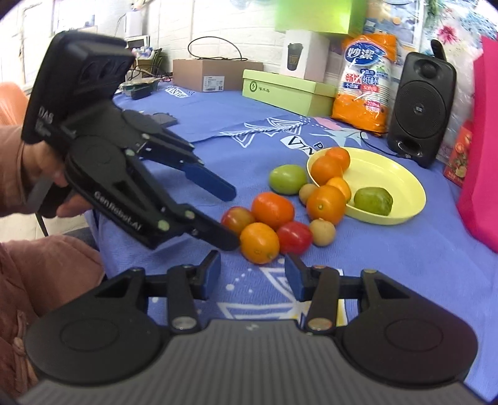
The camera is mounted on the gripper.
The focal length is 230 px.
- Working left-to-right across the frame, which of the orange at pixel 260,245 and the green fruit at pixel 374,200 gets handled last, the green fruit at pixel 374,200 or the orange at pixel 260,245?
- The green fruit.
- If you traced a finger across the picture starting from its left side, would it hit the orange at pixel 260,245 after the green fruit at pixel 374,200?
- No.
